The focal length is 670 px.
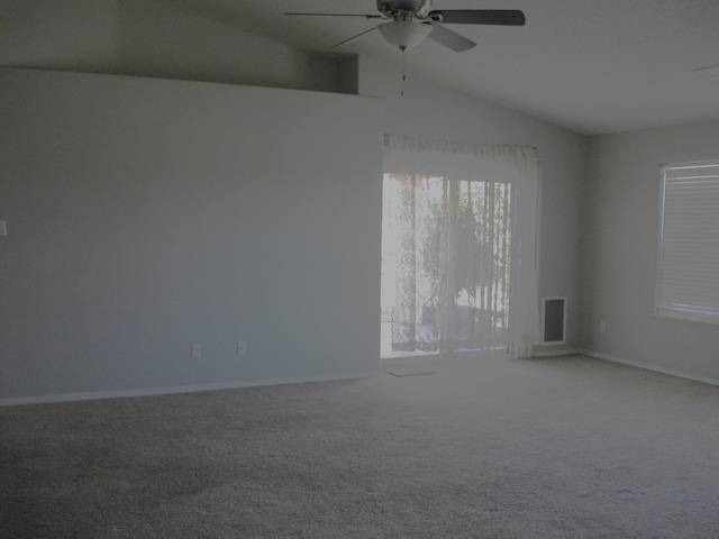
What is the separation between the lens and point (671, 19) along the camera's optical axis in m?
4.38

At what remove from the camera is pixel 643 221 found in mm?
7059

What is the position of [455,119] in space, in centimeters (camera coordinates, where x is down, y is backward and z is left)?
(-157, -704, -100)

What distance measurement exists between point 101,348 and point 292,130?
2.47 meters

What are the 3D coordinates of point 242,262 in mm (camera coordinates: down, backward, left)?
(-64, -5898, 1027)

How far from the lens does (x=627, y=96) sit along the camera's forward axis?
6.06 metres

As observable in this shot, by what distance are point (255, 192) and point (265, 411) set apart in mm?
1925

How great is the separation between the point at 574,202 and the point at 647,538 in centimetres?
510

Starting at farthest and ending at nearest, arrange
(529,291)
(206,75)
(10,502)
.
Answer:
(529,291)
(206,75)
(10,502)

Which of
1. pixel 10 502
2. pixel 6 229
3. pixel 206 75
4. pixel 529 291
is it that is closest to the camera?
pixel 10 502

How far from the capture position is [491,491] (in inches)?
147

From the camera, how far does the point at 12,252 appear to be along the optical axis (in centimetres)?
518

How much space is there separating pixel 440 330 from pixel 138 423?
129 inches

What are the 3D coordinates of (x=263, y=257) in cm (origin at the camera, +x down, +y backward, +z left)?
(-10, -598, 85)

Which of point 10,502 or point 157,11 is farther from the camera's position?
point 157,11

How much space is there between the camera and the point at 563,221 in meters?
7.70

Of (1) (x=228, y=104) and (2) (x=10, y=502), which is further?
(1) (x=228, y=104)

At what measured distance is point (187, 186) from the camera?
5.68m

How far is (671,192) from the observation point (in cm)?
677

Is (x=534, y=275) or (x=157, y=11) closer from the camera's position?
(x=157, y=11)

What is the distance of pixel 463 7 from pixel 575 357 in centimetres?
434

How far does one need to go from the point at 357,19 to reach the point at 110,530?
13.7 feet

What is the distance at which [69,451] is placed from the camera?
4.19m
